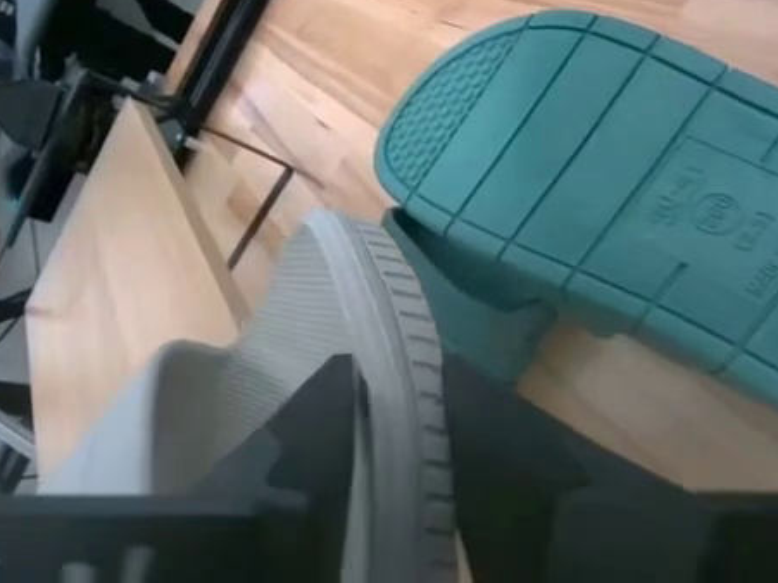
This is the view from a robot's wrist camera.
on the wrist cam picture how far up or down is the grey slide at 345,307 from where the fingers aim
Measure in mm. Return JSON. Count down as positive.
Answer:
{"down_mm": -14}
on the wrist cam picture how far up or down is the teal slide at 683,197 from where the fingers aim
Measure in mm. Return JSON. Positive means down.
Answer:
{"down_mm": -16}
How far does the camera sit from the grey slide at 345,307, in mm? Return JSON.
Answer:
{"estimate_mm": 103}
